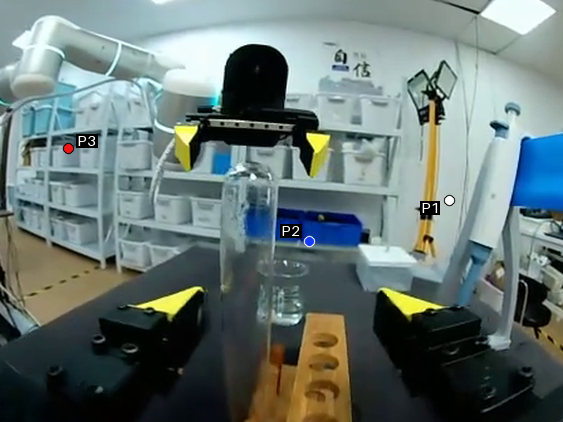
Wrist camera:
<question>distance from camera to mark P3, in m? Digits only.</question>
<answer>2.21</answer>
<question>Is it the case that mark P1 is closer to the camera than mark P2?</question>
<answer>No.</answer>
